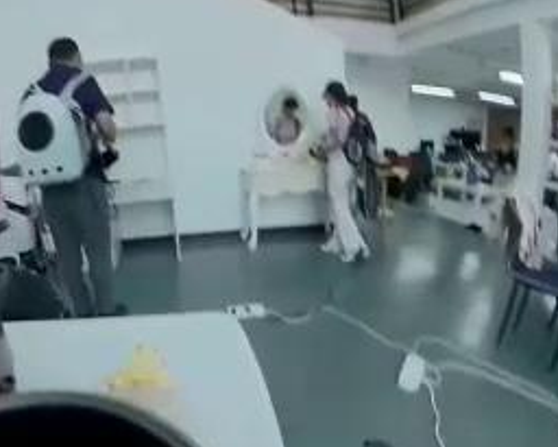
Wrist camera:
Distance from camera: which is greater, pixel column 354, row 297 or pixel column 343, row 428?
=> pixel column 354, row 297
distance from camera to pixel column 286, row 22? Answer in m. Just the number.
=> 3.37
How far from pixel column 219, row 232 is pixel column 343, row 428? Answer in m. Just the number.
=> 2.66
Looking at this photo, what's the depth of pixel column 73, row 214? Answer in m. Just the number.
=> 1.56
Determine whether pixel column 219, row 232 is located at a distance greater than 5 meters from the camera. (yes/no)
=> no
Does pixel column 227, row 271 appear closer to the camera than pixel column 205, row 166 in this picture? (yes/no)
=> yes
